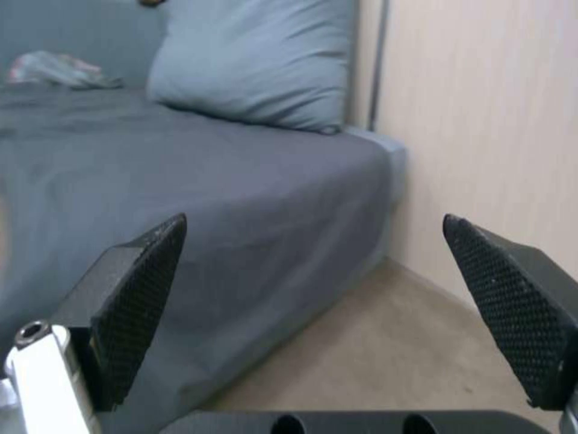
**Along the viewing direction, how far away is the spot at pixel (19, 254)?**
about 29.9cm

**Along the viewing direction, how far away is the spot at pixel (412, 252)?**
about 92.5cm

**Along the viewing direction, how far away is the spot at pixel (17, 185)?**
about 41.3cm

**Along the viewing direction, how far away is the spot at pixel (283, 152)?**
about 64.9cm

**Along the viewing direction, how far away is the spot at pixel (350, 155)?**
about 68.5cm

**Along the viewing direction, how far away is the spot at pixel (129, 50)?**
about 141.6cm

